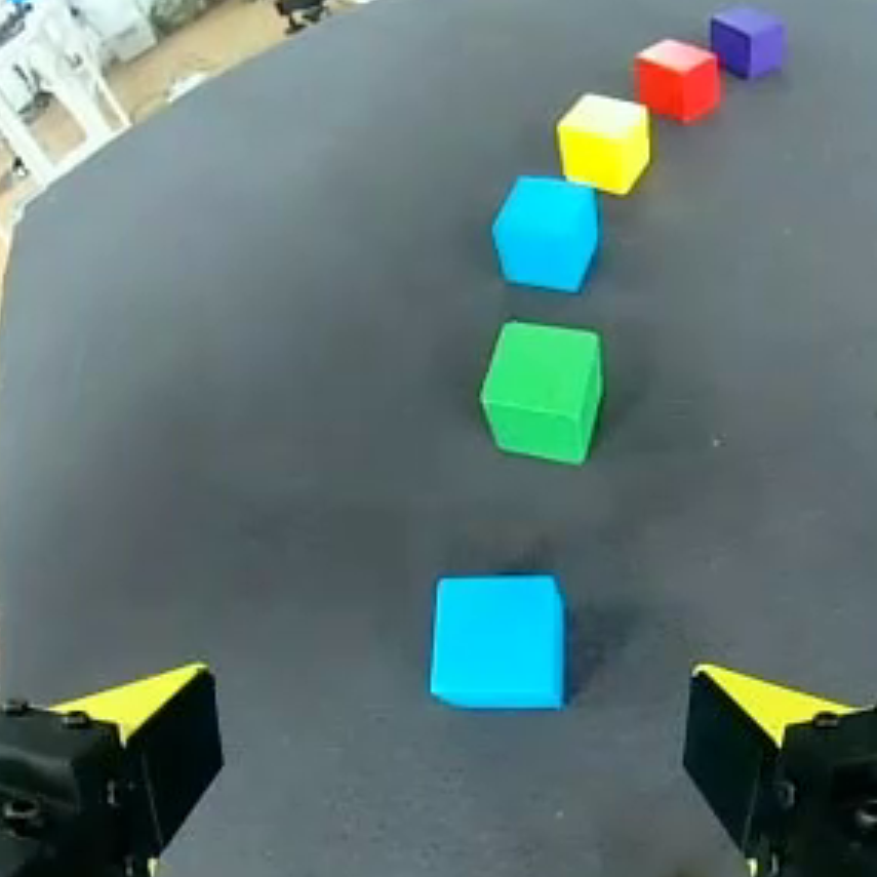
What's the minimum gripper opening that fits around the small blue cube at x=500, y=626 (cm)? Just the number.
3.1
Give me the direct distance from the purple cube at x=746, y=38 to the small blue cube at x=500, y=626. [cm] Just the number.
31.6
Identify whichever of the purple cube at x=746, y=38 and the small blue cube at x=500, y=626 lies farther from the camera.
purple cube
